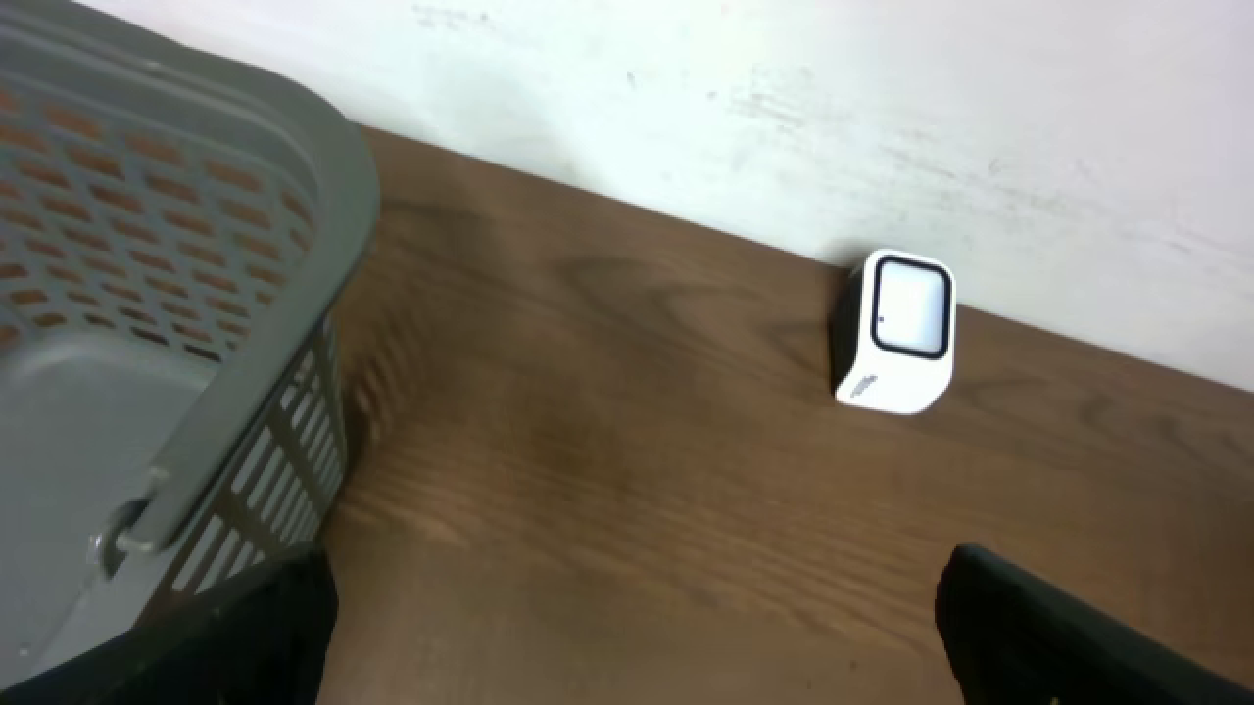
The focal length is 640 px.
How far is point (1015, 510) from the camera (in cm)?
55.3
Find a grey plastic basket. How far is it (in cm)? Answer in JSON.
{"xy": [189, 187], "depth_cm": 31.3}
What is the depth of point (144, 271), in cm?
38.1
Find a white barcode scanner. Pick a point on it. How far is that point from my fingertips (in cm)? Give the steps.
Where the fingertips would meet: at (624, 578), depth: about 9.5 cm
White barcode scanner: at (898, 296), depth: about 53.8 cm
Ahead = object depth - fingertip depth = 53.8 - 9.5 = 44.3 cm
Right of the fingertips: about 22.7 cm
Down from the fingertips: about -8.2 cm
Total distance = sqrt(ahead^2 + right^2 + down^2) = sqrt(44.3^2 + 22.7^2 + (-8.2)^2) = 50.4 cm
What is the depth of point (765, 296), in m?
0.61
